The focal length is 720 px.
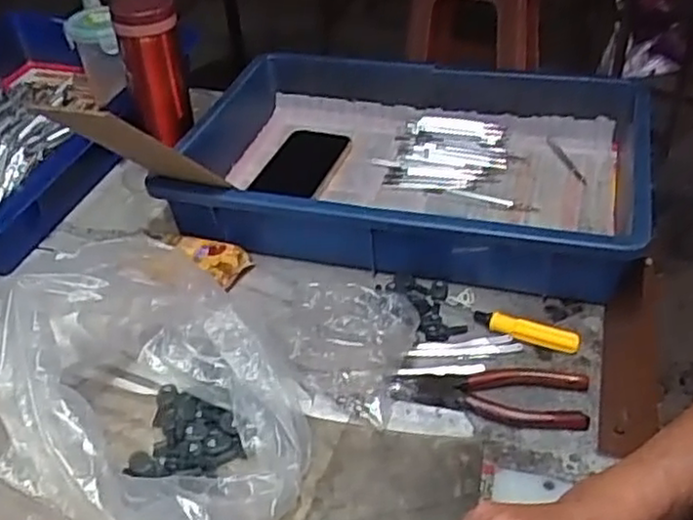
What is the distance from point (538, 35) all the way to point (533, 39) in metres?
0.020

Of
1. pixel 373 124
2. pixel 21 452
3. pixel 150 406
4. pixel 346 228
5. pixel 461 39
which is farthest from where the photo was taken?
pixel 461 39

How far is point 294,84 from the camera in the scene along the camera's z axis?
0.812 m

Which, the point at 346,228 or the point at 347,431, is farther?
the point at 346,228

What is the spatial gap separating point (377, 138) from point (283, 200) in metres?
0.212

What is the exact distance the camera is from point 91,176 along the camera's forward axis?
0.741 m

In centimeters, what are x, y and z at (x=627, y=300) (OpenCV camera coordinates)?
(22.1, 3.2, 56.5)

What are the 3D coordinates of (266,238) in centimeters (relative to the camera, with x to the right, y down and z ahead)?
(-7.1, -2.0, 64.0)

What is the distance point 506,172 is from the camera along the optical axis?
70.7 cm

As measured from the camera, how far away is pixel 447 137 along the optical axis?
733 mm

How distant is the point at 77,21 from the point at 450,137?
18.00 inches

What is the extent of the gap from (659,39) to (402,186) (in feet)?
4.363

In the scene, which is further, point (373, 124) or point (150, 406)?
point (373, 124)

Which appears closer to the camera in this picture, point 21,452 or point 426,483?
point 21,452

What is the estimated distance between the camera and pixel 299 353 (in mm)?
497

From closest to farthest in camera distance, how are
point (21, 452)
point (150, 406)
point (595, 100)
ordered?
point (21, 452)
point (150, 406)
point (595, 100)

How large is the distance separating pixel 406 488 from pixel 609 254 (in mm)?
223

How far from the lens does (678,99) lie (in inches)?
59.48

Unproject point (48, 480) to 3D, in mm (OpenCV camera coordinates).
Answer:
(-176, 130, 423)

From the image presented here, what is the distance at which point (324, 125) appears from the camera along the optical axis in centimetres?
80.4

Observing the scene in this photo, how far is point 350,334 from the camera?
55.8 cm

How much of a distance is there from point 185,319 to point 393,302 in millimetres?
156

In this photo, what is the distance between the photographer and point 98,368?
0.563 metres
